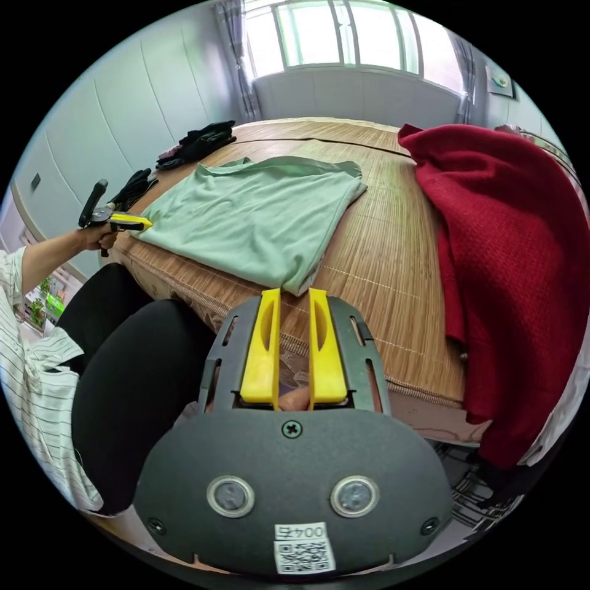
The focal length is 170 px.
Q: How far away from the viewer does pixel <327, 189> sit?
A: 36.0 centimeters.
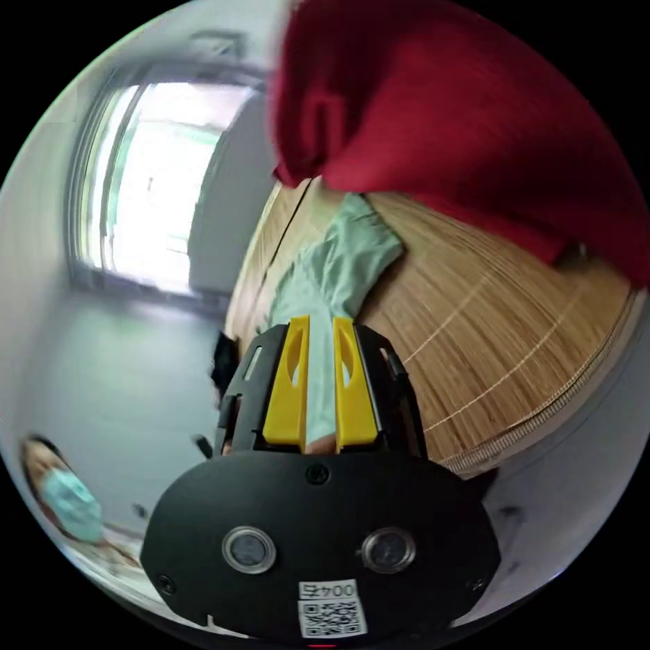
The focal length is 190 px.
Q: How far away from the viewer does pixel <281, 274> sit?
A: 83.5 centimeters.
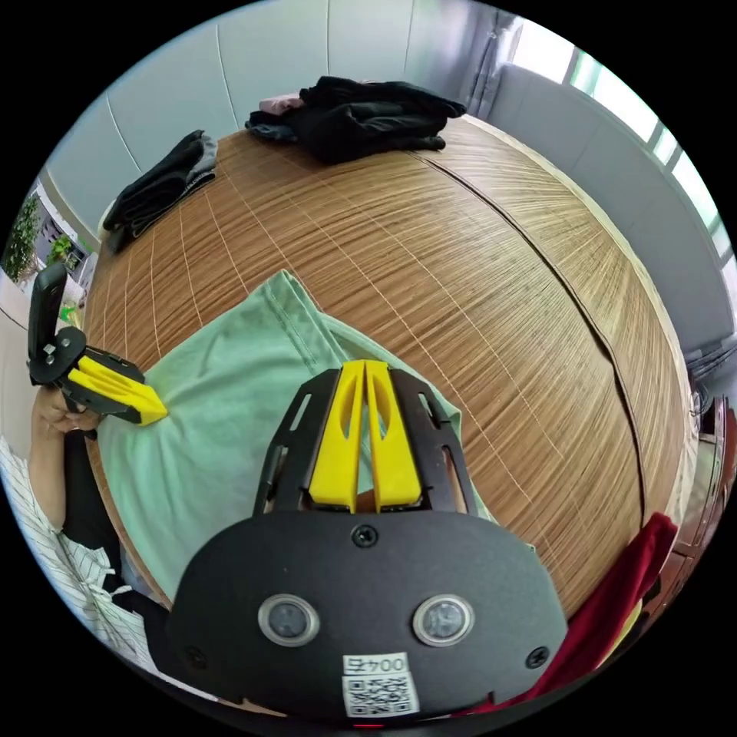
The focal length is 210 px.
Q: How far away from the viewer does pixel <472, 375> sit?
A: 23.0 centimeters.
